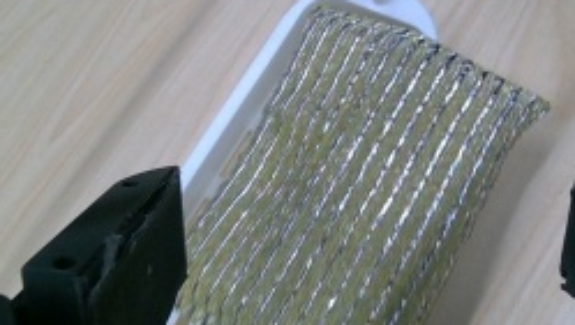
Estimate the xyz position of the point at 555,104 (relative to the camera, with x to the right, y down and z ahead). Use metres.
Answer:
(0.101, -0.022, 0.181)

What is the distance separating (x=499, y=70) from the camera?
7.54 inches

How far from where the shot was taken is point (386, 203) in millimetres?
165

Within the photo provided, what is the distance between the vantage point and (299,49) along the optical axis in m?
0.194

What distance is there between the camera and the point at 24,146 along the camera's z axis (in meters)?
0.248

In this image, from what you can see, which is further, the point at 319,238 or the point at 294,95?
the point at 294,95

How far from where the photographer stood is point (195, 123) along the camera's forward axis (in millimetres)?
225

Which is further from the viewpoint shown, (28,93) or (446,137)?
(28,93)

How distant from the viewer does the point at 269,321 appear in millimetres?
160

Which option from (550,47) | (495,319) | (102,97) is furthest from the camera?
(102,97)

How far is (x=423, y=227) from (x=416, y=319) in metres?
0.029

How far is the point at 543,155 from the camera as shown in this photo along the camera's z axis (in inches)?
6.95

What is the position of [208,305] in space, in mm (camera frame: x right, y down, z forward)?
(-26, 48, 170)

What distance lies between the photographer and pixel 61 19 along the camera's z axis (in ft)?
0.876

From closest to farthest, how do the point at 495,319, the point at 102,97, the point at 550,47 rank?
the point at 495,319 < the point at 550,47 < the point at 102,97

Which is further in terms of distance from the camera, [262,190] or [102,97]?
[102,97]

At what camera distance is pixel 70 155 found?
0.238 m

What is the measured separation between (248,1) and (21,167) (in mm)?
131

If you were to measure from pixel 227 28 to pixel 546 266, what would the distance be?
0.168m

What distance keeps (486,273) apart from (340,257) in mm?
53

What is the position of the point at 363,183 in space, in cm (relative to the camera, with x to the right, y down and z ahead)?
(2.6, 0.7, 17.0)

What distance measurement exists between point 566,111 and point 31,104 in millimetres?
240
